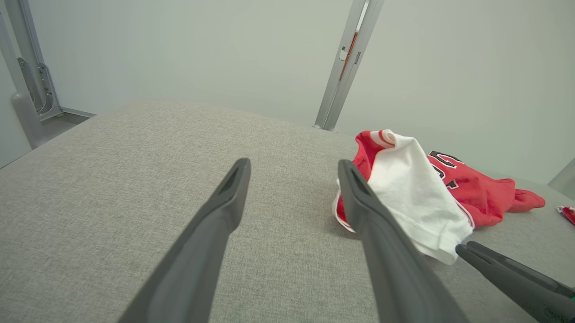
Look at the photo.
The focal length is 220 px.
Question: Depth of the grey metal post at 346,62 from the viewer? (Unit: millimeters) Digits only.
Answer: 662

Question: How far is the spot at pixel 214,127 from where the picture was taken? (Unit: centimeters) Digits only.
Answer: 36.0

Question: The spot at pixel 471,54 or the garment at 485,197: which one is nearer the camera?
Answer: garment at 485,197

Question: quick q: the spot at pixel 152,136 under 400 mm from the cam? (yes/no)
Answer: Yes.

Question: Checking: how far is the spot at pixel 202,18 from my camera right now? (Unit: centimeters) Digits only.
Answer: 62.8

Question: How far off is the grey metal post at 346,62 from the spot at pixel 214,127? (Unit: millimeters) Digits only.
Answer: 483

